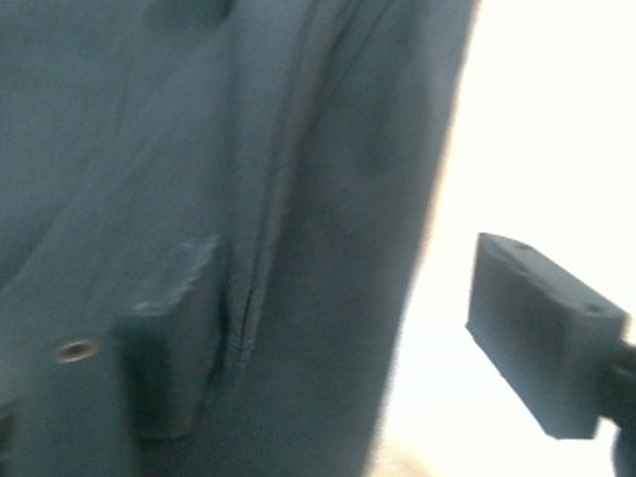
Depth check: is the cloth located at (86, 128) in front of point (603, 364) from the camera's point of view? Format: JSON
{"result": false}
